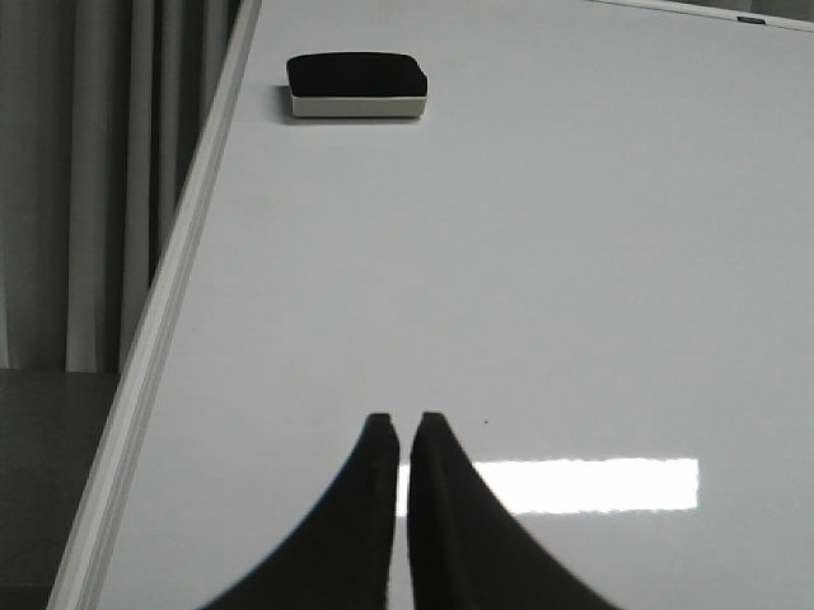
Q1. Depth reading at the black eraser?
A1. 48.1 cm

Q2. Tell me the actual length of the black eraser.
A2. 10.7 cm

